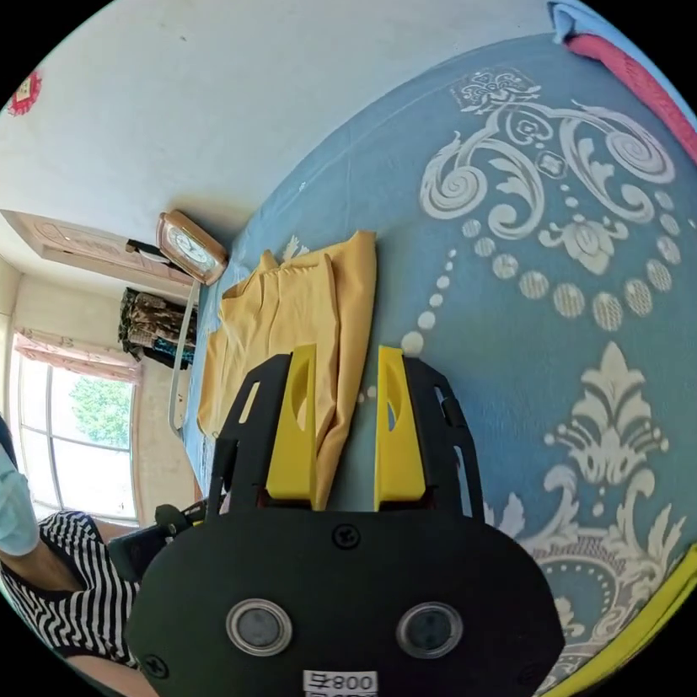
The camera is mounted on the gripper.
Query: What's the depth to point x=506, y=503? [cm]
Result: About 11.9 centimeters.
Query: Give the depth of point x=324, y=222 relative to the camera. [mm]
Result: About 392 millimeters.
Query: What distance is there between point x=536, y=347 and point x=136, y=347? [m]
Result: About 3.418 meters.
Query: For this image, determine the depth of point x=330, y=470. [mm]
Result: About 233 millimeters.
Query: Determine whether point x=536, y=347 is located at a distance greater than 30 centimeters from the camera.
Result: No.
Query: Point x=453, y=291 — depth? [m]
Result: About 0.191 meters.
